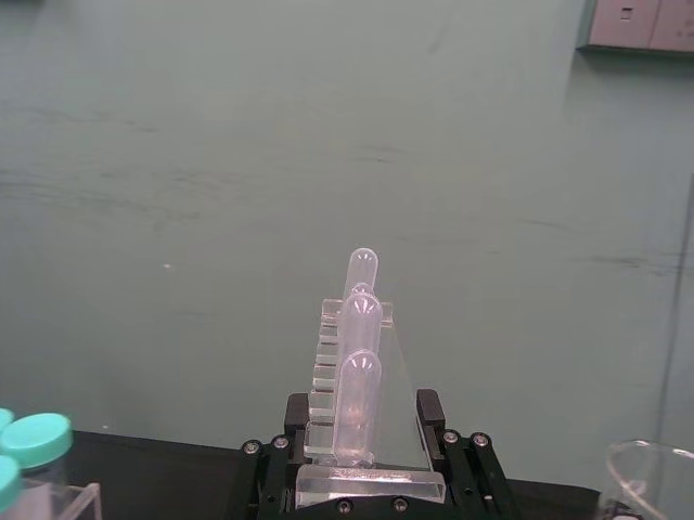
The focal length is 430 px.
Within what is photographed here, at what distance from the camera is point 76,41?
0.658 meters

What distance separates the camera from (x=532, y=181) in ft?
2.230

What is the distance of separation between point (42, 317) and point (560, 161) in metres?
0.948

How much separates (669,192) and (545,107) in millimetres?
246

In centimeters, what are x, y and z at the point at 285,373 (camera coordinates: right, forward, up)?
(-11.3, 81.0, -21.3)

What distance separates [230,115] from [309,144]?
0.438 ft

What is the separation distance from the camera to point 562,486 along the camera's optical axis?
0.411m

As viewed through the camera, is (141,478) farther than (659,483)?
Yes

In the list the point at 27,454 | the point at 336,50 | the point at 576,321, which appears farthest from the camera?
the point at 576,321

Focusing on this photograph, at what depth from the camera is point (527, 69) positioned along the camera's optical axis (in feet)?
2.098

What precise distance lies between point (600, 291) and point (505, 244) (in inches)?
7.33

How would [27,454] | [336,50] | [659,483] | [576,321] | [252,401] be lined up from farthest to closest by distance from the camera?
[252,401], [576,321], [336,50], [659,483], [27,454]

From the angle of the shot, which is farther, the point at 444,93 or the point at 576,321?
the point at 576,321

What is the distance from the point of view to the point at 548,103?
2.134ft

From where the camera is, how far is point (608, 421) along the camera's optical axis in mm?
810

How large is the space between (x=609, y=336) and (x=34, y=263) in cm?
103.4

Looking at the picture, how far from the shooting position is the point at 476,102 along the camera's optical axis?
2.142ft

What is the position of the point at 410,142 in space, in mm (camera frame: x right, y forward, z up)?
(102, 672, 187)

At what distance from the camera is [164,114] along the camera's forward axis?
0.680 meters

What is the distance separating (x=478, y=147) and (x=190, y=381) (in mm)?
671

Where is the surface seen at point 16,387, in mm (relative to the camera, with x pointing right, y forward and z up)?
(-647, 834, -249)

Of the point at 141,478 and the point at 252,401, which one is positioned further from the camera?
the point at 252,401

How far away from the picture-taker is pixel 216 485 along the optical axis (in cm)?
37.7
